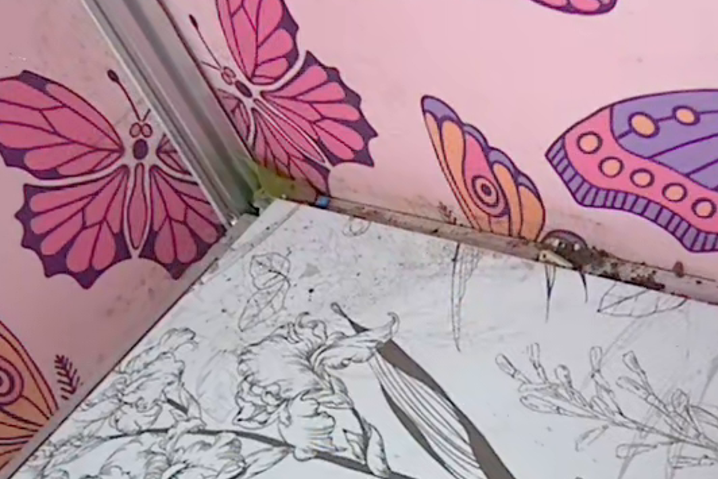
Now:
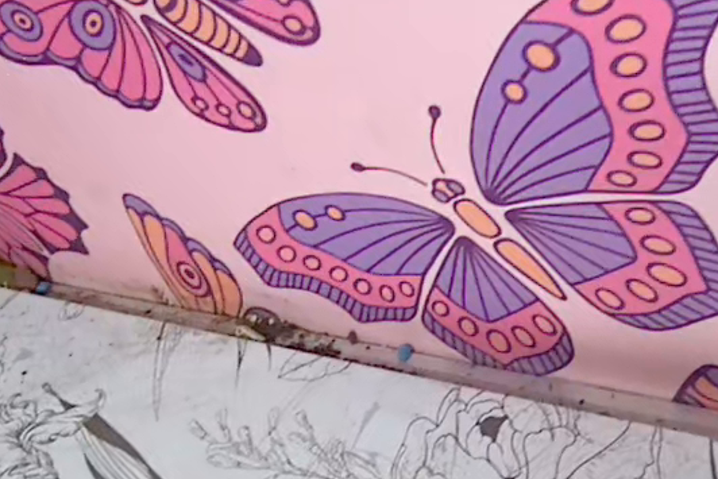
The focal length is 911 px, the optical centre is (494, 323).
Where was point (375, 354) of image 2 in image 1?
[709, 290]
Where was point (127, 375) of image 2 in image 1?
[421, 299]
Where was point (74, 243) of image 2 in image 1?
[360, 154]
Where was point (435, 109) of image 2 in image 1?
out of view
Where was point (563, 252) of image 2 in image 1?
out of view
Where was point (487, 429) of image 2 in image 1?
out of view
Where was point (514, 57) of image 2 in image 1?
out of view
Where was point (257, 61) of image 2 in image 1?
out of view
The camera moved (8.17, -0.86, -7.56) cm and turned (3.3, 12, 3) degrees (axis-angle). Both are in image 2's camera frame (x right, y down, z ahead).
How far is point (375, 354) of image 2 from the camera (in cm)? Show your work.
In image 1: (709, 290)
Lens distortion: small
Corrected for the turn = (709, 290) rotated by (-3.3, -12, -3) degrees = (514, 337)
Shift in x = 514 - 375 = 139 px
Pixels from centre = 514 - 494 = 20 px
Depth = (focal length * move right - pixels from centre * move ahead) / shift = (911 * 8.17 - 20 * (-7.56)) / 139 = (7442.87 - (-151.2)) / 139 = 7594.07 / 139 = 54.6 cm
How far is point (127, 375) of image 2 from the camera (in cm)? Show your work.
In image 1: (421, 299)
Lens distortion: small
Corrected for the turn = (421, 299) rotated by (-3.3, -12, -3) degrees = (223, 361)
Shift in x = 223 - 127 = 96 px
Pixels from centre = 223 - 494 = -271 px
Depth = (focal length * move right - pixels from centre * move ahead) / shift = (911 * 8.17 - (-271) * (-7.56)) / 96 = (7442.87 - 2048.76) / 96 = 5394.11 / 96 = 56.2 cm
